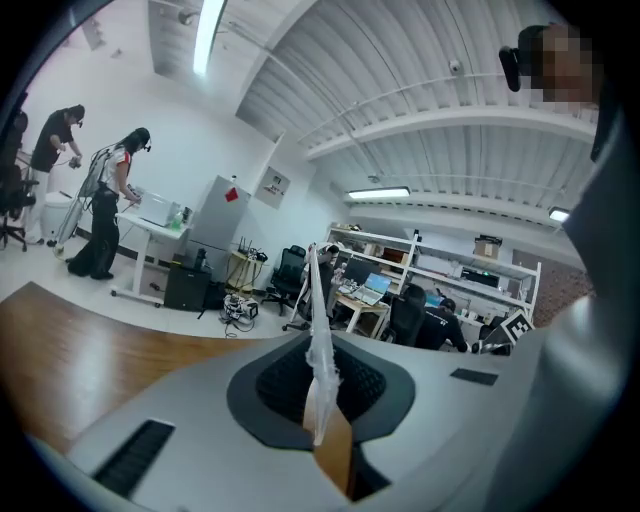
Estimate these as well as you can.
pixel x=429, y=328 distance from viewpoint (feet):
3.6
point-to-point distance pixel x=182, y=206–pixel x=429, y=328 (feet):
10.9
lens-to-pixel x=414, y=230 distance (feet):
12.0
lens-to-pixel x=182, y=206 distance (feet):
5.6
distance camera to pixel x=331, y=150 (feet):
7.4
